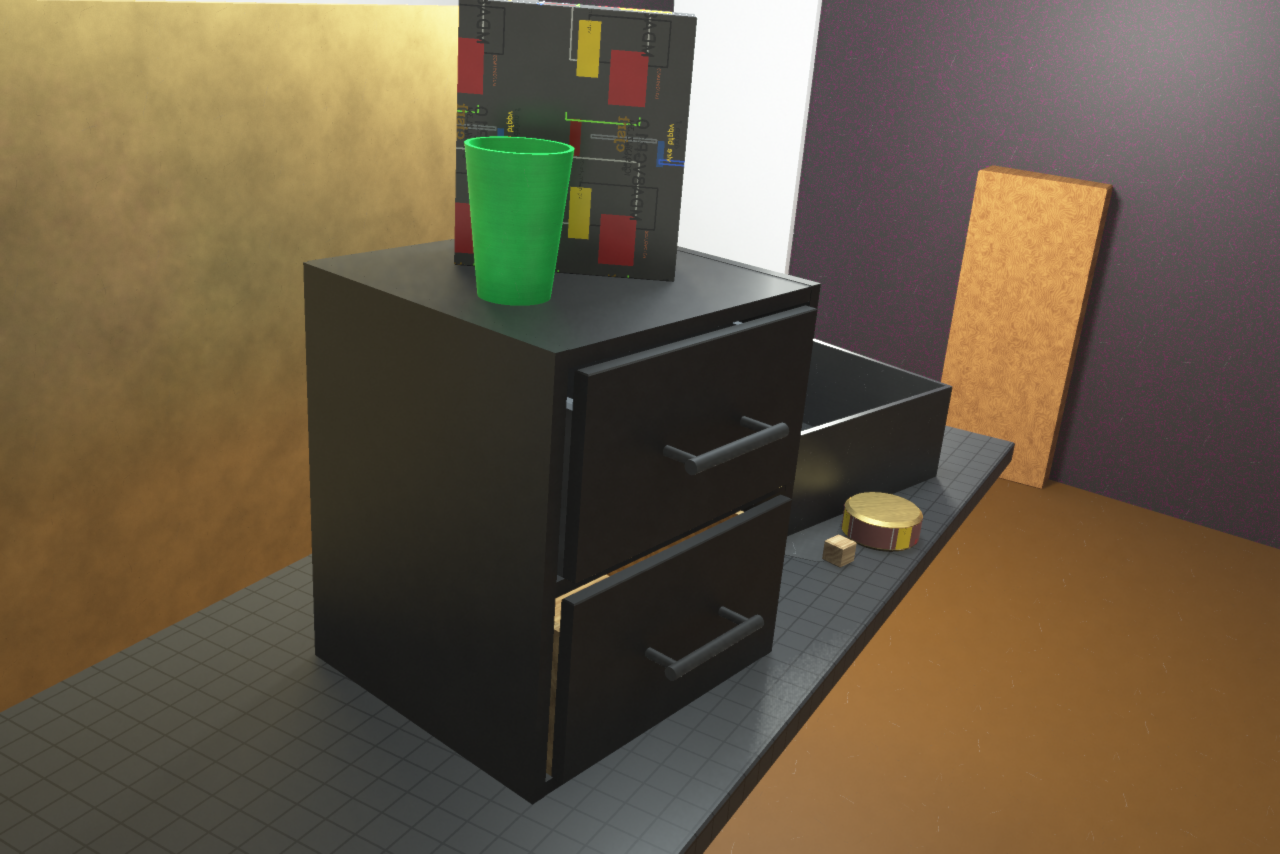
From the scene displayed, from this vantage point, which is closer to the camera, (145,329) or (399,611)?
(399,611)

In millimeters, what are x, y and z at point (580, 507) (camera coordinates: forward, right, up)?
(772, -39, -53)

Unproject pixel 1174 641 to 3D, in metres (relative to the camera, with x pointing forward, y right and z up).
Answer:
(2.726, 1.234, -0.495)

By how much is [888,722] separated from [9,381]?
1.76m

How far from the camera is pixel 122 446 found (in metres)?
1.25

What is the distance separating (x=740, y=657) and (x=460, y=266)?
0.40 metres

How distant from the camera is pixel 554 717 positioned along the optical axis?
2.769ft

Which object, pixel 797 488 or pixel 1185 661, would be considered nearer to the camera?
pixel 797 488

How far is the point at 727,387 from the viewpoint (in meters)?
0.86

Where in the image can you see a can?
[882, 521]

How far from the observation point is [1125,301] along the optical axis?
3317 millimetres

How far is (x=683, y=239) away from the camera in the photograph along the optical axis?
3754mm

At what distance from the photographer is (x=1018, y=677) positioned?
8.308 feet

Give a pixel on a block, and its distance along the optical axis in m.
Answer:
(839, 551), 1.222 m

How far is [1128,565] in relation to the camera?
307.5 centimetres

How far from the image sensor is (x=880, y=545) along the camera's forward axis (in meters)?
1.27

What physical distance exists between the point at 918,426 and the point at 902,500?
0.428ft

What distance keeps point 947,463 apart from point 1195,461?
2.14 metres

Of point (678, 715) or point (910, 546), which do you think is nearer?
point (678, 715)
